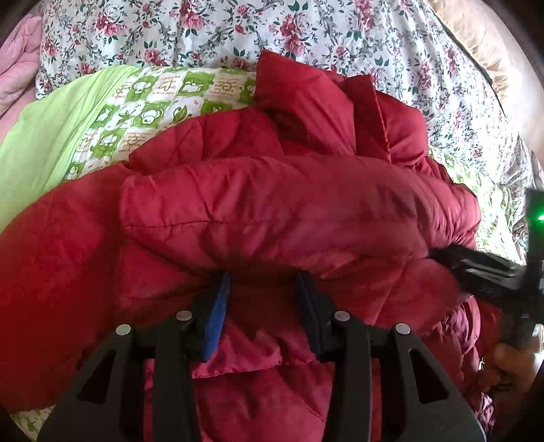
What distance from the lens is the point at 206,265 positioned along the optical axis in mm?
109

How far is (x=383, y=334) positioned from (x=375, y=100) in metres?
0.237

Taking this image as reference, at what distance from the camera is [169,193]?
0.102 m

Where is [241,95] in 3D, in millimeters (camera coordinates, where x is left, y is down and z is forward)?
(26, -161, 230)

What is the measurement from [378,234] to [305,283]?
64 millimetres

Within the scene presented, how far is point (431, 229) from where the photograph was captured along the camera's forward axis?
0.436 ft

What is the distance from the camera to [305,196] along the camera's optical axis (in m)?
0.114

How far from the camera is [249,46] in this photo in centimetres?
21.3

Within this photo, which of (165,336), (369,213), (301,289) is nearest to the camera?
(165,336)

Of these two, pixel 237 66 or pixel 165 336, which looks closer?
pixel 165 336

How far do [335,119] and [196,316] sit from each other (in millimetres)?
208

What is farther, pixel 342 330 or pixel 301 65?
pixel 301 65

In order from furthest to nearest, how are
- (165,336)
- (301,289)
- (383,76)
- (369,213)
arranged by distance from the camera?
1. (383,76)
2. (369,213)
3. (301,289)
4. (165,336)

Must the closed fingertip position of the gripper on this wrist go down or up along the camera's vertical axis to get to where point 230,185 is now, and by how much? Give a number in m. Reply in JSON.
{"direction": "up", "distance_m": 0.054}

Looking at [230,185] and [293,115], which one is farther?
[293,115]

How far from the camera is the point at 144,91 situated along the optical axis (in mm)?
211

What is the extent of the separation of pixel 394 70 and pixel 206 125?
0.303 metres

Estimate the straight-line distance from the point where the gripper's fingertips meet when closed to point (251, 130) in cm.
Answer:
13.1

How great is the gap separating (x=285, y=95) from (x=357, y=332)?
203 millimetres

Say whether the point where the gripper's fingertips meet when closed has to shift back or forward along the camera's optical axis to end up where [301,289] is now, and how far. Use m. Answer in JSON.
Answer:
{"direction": "back", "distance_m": 0.031}

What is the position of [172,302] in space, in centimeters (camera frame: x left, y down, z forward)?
(4.7, 4.2, 9.8)

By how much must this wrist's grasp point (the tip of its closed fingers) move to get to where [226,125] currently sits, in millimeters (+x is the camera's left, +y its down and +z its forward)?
(34, -128, 53)

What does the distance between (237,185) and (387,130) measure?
20.4cm

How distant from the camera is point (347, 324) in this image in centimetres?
6.7

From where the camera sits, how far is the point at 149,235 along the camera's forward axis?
0.099 meters

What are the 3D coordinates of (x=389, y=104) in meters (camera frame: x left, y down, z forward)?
(-0.161, -0.149, 0.197)

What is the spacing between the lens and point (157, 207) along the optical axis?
0.325 ft
